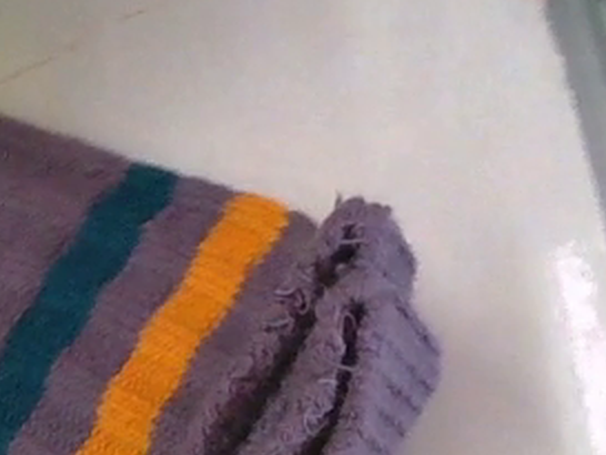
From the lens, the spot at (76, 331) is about 5.2 in away.
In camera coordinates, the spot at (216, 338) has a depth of 5.2 in.
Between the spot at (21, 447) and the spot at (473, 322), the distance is 2.8 in.
